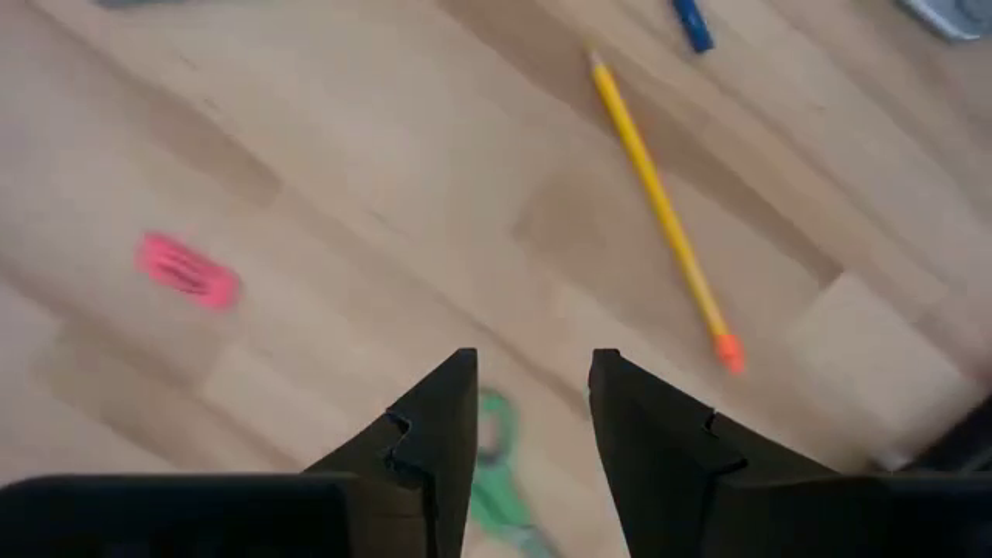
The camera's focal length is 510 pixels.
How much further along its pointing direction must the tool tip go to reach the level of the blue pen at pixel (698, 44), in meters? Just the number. 0.155
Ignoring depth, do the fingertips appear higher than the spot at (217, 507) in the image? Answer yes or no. yes
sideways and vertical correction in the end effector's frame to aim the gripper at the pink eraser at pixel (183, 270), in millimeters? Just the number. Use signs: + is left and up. (170, -30)
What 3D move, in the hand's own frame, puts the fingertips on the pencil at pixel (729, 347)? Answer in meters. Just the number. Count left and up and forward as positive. (-0.116, -0.071, 0.142)
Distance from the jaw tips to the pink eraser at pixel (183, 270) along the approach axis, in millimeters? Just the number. 149
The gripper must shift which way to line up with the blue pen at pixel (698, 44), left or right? right
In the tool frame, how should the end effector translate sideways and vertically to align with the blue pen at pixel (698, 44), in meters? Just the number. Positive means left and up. (-0.083, 0.077)
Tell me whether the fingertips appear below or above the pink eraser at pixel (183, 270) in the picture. below
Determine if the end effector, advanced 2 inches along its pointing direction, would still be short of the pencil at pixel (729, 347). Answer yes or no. yes
